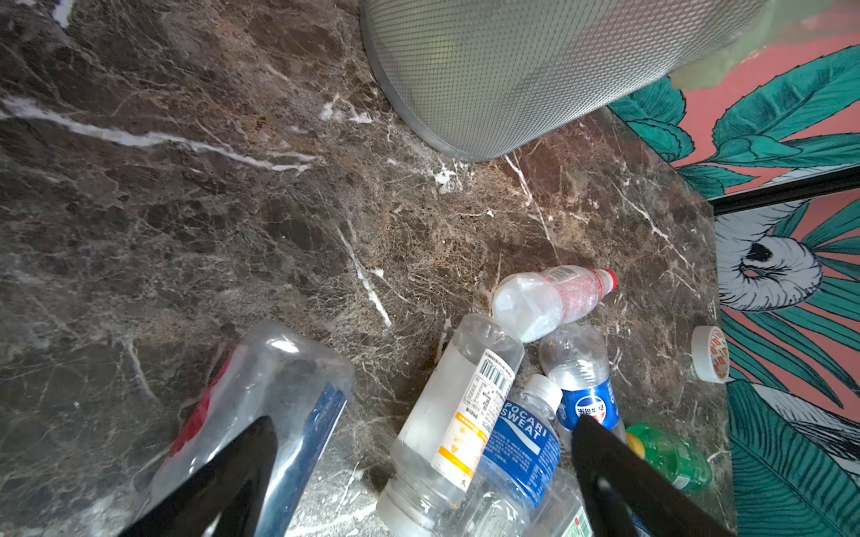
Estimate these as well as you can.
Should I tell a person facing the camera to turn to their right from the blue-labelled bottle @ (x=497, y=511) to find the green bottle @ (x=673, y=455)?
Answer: No
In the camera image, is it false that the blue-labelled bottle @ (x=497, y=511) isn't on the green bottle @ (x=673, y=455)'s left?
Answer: Yes
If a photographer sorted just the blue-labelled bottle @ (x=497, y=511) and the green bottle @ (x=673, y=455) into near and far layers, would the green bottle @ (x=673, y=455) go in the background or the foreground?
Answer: The background
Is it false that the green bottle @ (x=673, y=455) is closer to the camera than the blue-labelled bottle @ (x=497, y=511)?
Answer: Yes
